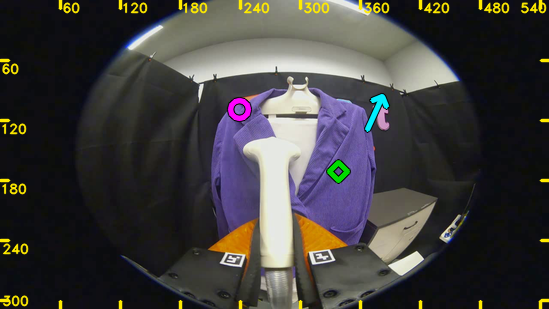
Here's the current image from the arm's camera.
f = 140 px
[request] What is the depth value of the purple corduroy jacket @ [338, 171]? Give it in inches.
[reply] 12.5 in from the camera.
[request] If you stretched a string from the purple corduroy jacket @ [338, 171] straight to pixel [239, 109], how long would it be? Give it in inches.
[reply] It comes to 12.6 in.
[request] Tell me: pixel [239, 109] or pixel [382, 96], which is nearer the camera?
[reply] Pixel [239, 109] is closest.
